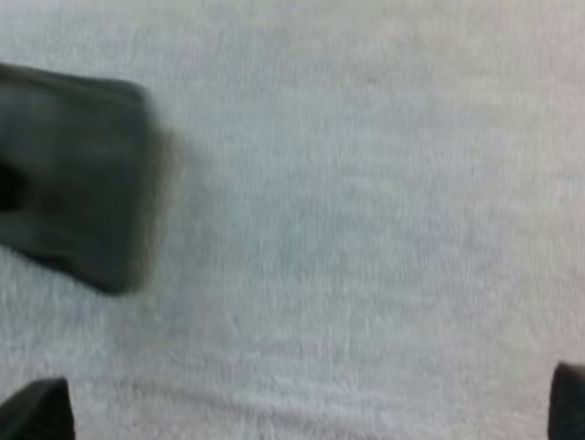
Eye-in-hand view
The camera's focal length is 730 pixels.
### Compare the depth of the surface at (566, 361) and the surface at (250, 165); which is closer to the camera?
The surface at (566, 361).

### Is the surface at (512, 4) farther from the camera than the surface at (517, 254)?
Yes.

### distance from camera to the surface at (472, 415)? In m, please.
Approximately 0.416 metres.

